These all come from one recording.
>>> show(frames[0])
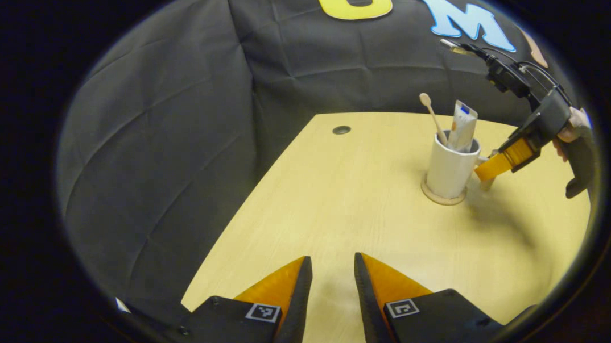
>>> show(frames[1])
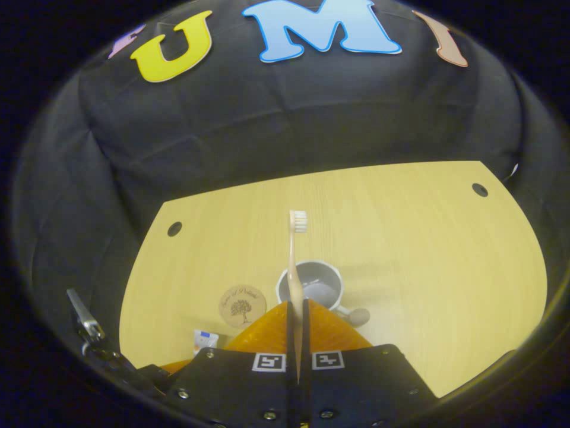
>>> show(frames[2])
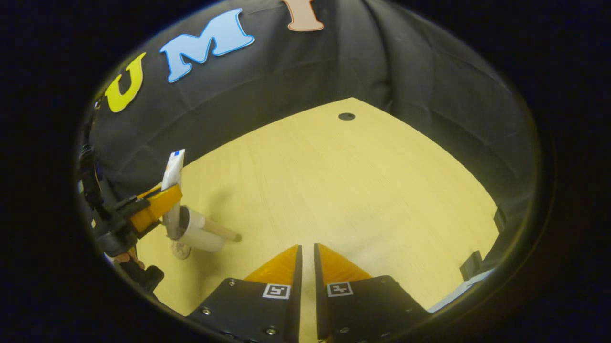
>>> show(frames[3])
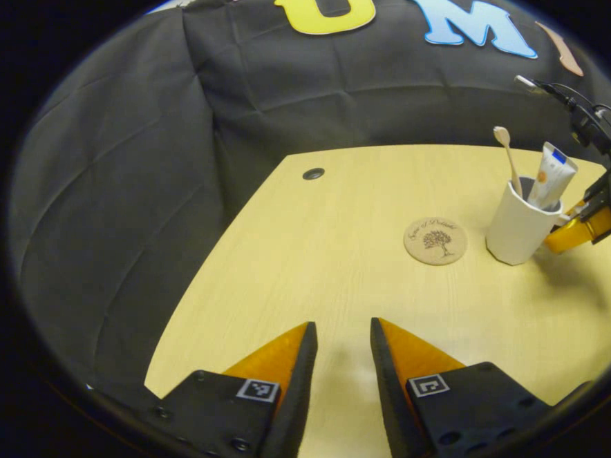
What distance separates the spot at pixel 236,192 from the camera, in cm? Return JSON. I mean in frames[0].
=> {"value_cm": 78.0}
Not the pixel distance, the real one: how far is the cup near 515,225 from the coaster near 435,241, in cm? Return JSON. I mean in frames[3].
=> {"value_cm": 12.1}
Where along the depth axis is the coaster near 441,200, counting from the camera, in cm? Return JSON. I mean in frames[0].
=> {"value_cm": 25.9}
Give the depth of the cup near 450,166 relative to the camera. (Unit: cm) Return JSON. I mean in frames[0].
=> {"value_cm": 21.6}
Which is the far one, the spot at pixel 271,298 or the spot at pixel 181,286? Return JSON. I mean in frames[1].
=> {"value": "spot at pixel 181,286"}
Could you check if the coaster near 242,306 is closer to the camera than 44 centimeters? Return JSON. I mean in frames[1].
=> {"value": true}
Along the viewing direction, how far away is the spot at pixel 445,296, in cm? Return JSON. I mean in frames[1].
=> {"value_cm": 20.3}
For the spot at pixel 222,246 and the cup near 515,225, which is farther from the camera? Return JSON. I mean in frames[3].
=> {"value": "spot at pixel 222,246"}
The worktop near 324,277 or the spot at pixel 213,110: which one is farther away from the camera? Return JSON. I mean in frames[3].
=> {"value": "spot at pixel 213,110"}
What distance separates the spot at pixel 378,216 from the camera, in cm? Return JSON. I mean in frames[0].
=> {"value_cm": 28.8}
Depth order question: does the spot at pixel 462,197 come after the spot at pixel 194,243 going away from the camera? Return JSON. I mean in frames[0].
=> {"value": false}
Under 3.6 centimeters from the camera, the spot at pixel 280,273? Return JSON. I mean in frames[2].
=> {"value": false}
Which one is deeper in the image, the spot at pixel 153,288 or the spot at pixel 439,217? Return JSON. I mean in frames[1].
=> {"value": "spot at pixel 153,288"}
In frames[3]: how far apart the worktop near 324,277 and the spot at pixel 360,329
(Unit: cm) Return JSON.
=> {"value_cm": 9.5}
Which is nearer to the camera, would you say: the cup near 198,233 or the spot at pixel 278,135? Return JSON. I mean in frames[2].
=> {"value": "cup near 198,233"}
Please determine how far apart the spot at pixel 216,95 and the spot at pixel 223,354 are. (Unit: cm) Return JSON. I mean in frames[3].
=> {"value_cm": 86.4}
